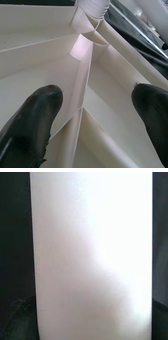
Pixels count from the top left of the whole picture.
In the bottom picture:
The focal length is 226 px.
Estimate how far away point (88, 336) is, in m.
0.06
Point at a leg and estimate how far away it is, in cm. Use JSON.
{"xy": [91, 263], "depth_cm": 6.1}
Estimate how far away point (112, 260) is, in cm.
6.2
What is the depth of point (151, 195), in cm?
7.0
